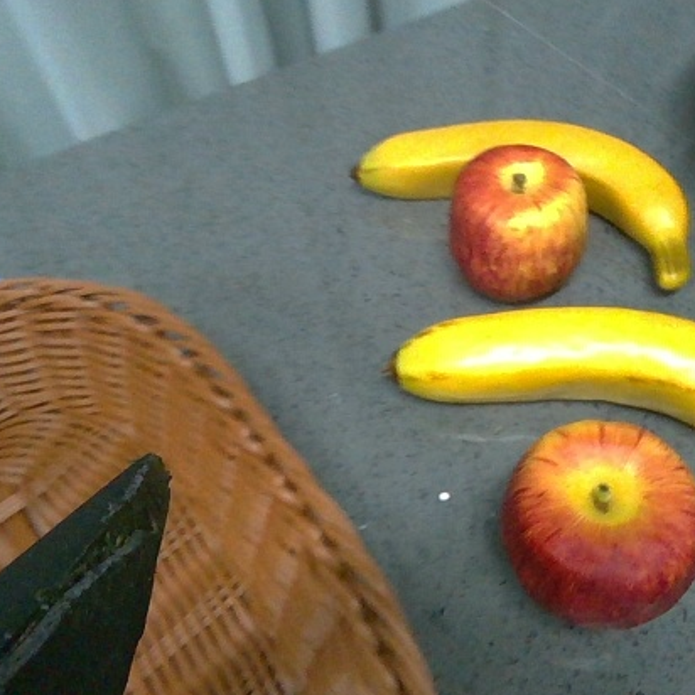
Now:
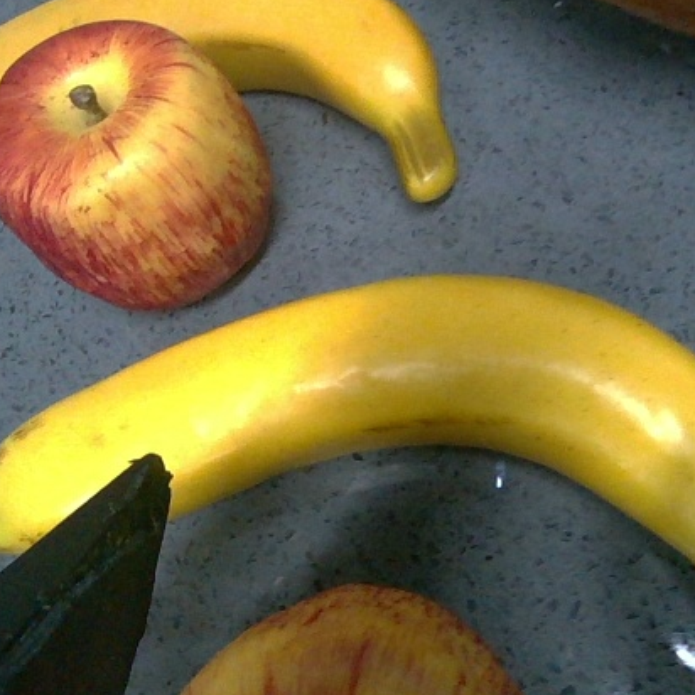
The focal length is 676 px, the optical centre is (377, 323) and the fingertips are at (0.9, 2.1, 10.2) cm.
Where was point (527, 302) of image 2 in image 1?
out of view
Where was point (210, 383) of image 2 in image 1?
[549, 329]
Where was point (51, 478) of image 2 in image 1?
[458, 348]
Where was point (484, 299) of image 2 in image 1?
out of view
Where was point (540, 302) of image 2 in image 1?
out of view
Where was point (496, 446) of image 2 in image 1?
[686, 415]
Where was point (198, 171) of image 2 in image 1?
[569, 230]
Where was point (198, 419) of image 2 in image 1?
[539, 344]
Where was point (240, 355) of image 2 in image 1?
[569, 321]
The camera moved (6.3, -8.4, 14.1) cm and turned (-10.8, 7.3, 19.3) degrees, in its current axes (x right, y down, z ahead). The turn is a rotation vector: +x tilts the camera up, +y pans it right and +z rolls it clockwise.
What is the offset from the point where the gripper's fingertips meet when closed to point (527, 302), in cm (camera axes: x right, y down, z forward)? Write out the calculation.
In image 1: out of view, so can't triangulate
Depth by eye ≈ 14.7 cm
Right of the camera = (x − centre x) × depth / focal length = (527 − 377) × 14.7 / 676 = 3.3 cm
Down from the camera = (y − centre y) × depth / focal length = (302 − 323) × 14.7 / 676 = -0.5 cm
Offset = (right, down, depth) − fingertips = (3.3, -0.5, 14.7) − (0.9, 2.1, 10.2) = (2.4, -2.6, 4.5) cm
Is that point where the fingertips would close? no
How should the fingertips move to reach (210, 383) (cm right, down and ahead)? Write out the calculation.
In image 1: (549, 329)
Lens distortion: small
Without the rotation = (549, 329) rotated by (10.8, -7.3, -19.3) degrees = (435, 161)
Disparity in x = 435 − 210 = 225 px
Pixels from centre = 435 − 377 = 58 px
Depth = (focal length × move right − pixels from centre × move ahead) / disparity = (676 × 6.3 − 58 × 14.1) / 225 = (4258.8 − 817.8) / 225 = 3441 / 225 = 15.3 cm
Right of the camera = (x − centre x) × depth / focal length = (210 − 377) × 15.3 / 676 = -3.8 cm
Down from the camera = (y − centre y) × depth / focal length = (383 − 323) × 15.3 / 676 = 1.4 cm
Offset = (right, down, depth) − fingertips = (-3.8, 1.4, 15.3) − (0.9, 2.1, 10.2) = (-4.7, -0.7, 5.1) cm
Is that point where the fingertips would close? no
